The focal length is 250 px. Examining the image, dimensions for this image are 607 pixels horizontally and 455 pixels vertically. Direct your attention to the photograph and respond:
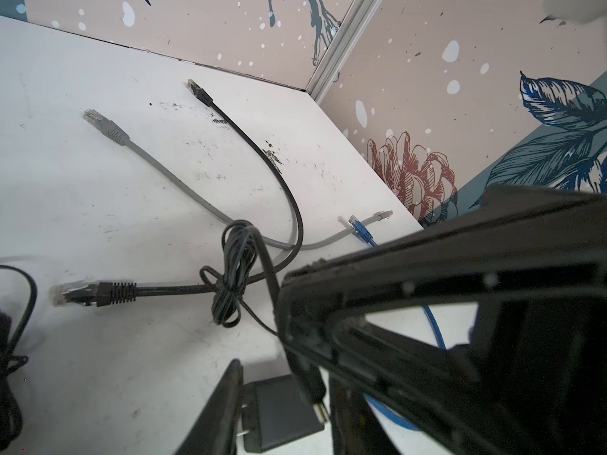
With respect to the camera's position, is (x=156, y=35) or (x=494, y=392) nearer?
(x=494, y=392)

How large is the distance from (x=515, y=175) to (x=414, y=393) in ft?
1.88

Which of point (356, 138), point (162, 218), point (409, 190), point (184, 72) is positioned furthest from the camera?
point (356, 138)

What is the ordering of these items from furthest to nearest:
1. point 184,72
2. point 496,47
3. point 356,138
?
point 356,138
point 496,47
point 184,72

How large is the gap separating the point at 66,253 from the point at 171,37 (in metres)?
0.40

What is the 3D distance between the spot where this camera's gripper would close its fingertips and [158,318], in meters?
0.13

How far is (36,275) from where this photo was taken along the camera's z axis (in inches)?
5.91

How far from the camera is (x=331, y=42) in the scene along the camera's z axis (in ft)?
2.08

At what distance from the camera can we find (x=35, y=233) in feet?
0.53

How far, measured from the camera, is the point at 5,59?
0.22m

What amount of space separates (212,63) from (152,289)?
0.47m

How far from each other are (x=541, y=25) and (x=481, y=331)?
58.7 centimetres

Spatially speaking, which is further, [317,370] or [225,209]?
[225,209]

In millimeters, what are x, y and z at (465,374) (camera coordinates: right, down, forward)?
(47, 40, 80)

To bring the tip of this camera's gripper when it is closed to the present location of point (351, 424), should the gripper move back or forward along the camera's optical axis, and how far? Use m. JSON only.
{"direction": "back", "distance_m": 0.027}

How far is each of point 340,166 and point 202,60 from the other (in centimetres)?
32.6

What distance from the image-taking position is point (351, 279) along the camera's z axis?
2.47 inches

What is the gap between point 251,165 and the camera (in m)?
0.34

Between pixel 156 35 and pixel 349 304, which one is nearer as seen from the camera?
pixel 349 304

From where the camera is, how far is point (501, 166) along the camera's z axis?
1.655 feet

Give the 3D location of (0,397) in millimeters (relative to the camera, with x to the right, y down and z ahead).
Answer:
(-141, 74, 110)

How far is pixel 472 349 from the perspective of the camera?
0.08 m

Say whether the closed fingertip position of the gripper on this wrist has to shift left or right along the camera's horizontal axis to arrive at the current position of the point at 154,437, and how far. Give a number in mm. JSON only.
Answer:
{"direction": "left", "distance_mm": 77}

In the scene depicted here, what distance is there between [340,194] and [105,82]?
13.75 inches

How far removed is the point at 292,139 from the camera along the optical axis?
0.46 meters

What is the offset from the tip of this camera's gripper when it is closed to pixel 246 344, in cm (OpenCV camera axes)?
(-3.8, 3.8, 10.7)

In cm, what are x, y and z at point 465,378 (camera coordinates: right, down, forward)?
(4.6, 4.1, 7.8)
